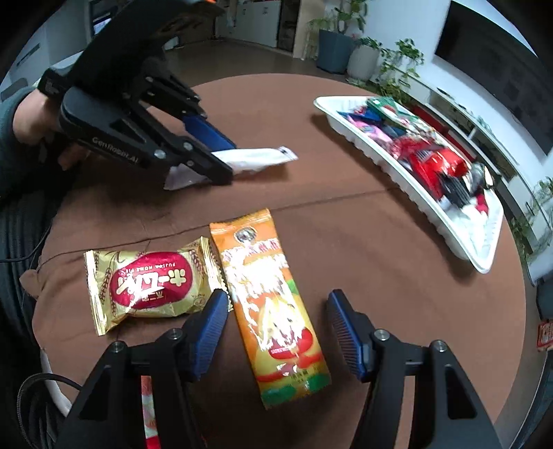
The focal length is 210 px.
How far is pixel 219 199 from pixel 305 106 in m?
0.20

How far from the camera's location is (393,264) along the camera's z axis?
0.462ft

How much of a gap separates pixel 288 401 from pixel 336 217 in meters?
0.13

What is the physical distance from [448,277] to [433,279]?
0.02 m

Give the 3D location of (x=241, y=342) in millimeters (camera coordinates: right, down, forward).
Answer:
(-20, 57, 107)

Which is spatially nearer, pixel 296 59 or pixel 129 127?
pixel 129 127

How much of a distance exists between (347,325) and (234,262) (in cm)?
7.3

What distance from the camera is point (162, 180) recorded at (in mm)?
159

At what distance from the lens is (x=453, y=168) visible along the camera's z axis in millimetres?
156

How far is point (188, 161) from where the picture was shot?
0.13 m

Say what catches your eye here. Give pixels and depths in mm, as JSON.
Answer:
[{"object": "orange snack packet", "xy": [273, 311], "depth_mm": 112}]

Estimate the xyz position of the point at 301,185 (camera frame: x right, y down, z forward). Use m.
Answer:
(0.020, -0.045, 0.170)

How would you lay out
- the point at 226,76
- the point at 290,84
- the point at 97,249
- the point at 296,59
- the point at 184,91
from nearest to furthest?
the point at 97,249 < the point at 184,91 < the point at 290,84 < the point at 226,76 < the point at 296,59

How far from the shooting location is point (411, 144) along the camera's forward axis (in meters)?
0.17

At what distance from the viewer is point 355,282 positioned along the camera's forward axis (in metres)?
0.13

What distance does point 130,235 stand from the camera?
0.13 meters

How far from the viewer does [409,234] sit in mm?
157

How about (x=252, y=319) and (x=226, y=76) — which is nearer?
(x=252, y=319)
